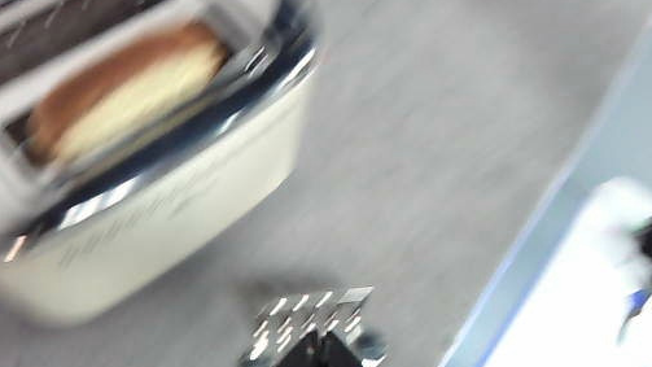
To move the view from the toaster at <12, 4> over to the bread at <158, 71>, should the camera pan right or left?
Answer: right
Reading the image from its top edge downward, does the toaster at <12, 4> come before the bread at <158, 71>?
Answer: yes
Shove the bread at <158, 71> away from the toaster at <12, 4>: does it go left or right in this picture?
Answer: right
